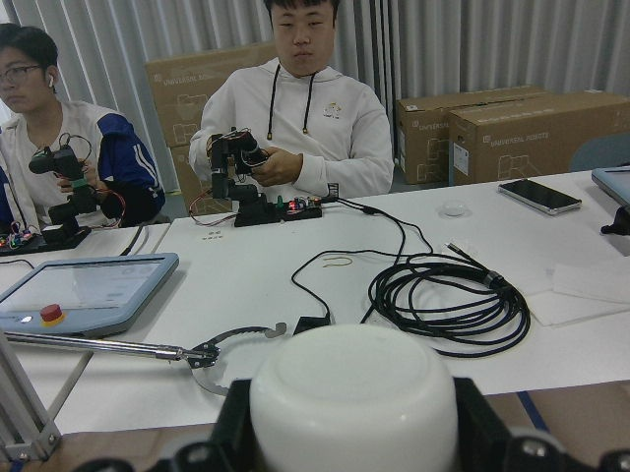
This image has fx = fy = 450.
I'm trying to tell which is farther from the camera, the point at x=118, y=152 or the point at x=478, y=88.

the point at x=478, y=88

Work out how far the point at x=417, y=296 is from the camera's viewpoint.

70.9 centimeters

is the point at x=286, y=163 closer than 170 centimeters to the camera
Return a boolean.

true

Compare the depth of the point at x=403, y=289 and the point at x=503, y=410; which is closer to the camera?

the point at x=503, y=410

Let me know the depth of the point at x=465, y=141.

250.0 centimeters

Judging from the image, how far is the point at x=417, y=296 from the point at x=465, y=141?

199.7 centimeters

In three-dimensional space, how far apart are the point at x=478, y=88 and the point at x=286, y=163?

238.0 centimeters

